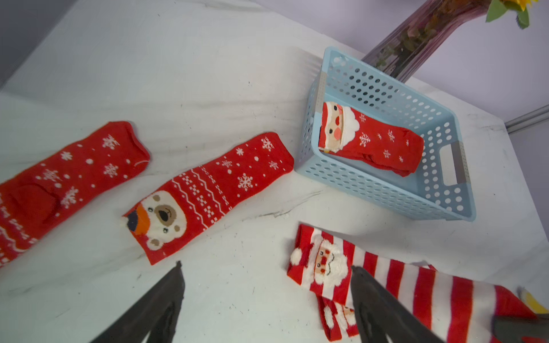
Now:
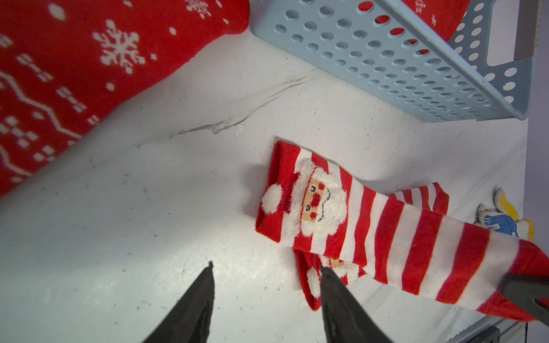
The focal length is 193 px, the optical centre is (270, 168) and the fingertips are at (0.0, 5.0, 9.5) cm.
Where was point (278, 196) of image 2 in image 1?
[300, 255]
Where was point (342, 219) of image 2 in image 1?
[344, 275]
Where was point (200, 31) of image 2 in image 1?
[274, 174]
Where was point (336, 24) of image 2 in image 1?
[332, 172]
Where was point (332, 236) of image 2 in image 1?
[337, 287]
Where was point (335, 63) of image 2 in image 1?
[337, 184]
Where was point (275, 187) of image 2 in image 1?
[297, 249]
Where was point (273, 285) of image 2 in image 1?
[303, 320]
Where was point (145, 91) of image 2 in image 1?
[250, 197]
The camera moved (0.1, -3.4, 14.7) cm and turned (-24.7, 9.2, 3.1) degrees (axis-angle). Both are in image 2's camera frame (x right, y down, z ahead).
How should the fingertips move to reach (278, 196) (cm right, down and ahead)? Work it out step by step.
Same point in image 1: (300, 255)
Lens distortion: small, but non-square pixels can throw off triangulation
Depth by eye ≈ 14.9 cm
Right of the camera ≈ 0.7 cm
Down from the camera ≈ 2.0 cm
Offset = (right, down, depth) - fingertips = (0.7, 2.0, 14.9) - (0.0, 5.0, 9.5) = (0.7, -3.0, 5.4) cm
Between the fingers? no
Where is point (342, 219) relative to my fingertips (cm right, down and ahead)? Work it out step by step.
Same point in image 1: (344, 275)
Lens distortion: small, but non-square pixels can throw off triangulation
Depth by eye ≈ 17.3 cm
Right of the camera ≈ 6.5 cm
Down from the camera ≈ 4.3 cm
Offset = (right, down, depth) - fingertips = (6.5, 4.3, 17.3) - (0.0, 5.0, 9.5) = (6.5, -0.7, 7.8) cm
Between the fingers? no
